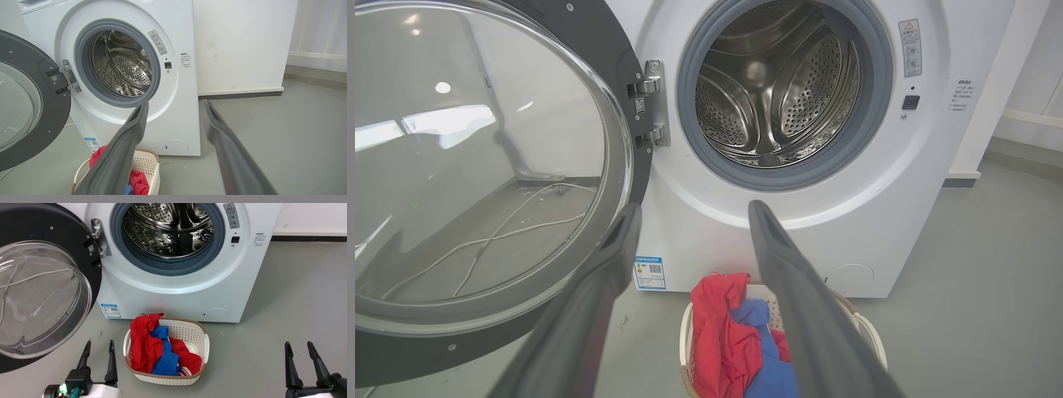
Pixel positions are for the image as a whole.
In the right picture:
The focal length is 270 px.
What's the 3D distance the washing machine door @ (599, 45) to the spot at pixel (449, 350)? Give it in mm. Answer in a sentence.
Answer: Going straight from the washing machine door @ (599, 45) to the spot at pixel (449, 350) covers 395 mm.
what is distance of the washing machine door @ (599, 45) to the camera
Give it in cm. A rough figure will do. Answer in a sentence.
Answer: The z-distance from the camera to the washing machine door @ (599, 45) is 32 cm.
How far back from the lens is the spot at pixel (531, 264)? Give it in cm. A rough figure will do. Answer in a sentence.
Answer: From the viewpoint of this photo, the spot at pixel (531, 264) is 32 cm away.
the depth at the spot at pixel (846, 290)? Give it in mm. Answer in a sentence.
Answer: The distance between the lens and the spot at pixel (846, 290) is 628 mm.
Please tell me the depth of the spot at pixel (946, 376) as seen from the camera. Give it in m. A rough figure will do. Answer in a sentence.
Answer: The camera sees the spot at pixel (946, 376) at a depth of 0.50 m.
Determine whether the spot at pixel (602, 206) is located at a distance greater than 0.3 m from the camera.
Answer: yep
